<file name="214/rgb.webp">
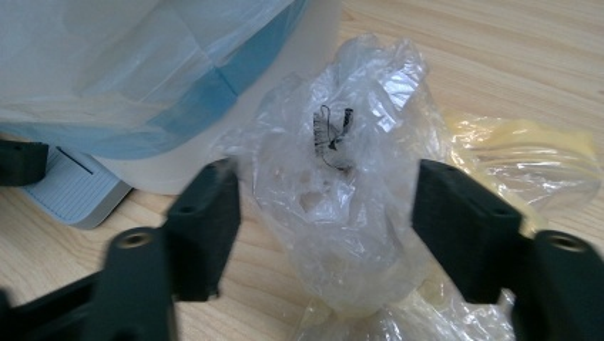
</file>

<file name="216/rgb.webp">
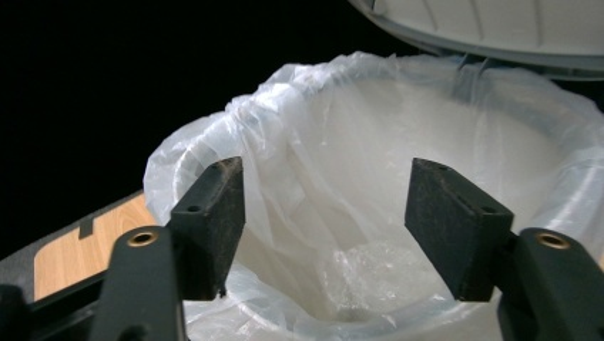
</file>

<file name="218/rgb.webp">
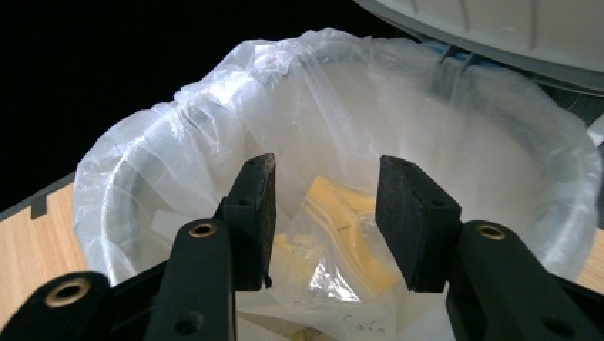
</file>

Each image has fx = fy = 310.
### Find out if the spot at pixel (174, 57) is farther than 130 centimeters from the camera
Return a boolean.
False

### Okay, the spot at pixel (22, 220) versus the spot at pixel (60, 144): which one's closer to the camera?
The spot at pixel (22, 220) is nearer the lens.

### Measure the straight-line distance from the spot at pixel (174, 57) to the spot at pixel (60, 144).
My estimate is 32 centimeters.

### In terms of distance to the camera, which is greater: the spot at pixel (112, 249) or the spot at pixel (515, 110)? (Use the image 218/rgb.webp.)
The spot at pixel (515, 110) is more distant.

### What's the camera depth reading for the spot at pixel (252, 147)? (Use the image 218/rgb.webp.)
About 21 centimeters.

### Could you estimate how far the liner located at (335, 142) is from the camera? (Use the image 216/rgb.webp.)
It's roughly 26 centimeters from the lens.

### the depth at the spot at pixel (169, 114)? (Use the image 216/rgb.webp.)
Around 77 centimeters.

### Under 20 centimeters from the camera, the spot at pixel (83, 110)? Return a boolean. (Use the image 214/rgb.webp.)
True

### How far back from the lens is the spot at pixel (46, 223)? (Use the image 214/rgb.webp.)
Estimated at 16 centimeters.

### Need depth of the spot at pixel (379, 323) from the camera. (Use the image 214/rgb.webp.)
Approximately 12 centimeters.

